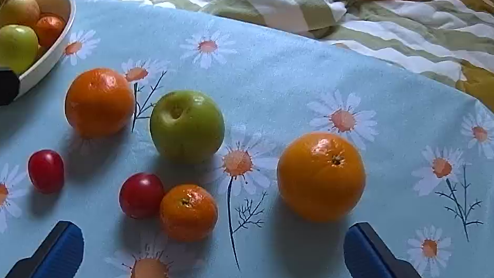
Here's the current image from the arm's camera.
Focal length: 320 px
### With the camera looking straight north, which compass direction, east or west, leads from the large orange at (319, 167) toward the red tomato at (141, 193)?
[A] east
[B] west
B

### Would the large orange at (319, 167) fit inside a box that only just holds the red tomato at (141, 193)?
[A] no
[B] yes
A

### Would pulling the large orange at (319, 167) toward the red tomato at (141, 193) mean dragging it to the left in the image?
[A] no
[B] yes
B

